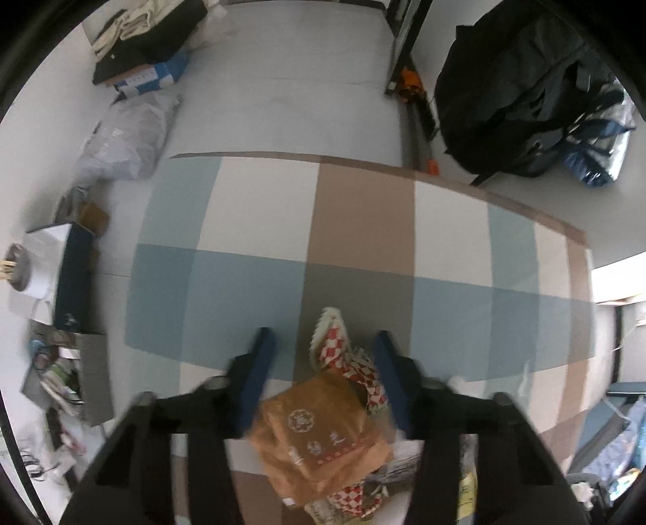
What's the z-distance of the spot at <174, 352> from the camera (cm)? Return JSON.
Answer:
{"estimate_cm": 11.5}
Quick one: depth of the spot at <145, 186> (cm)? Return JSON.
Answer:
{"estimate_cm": 56.3}
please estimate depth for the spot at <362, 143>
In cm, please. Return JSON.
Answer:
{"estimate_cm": 65.7}
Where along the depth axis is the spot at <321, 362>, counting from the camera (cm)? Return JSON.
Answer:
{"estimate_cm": 11.4}
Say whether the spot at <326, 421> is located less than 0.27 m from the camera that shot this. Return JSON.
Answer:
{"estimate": true}
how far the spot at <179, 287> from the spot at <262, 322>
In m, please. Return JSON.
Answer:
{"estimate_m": 0.052}
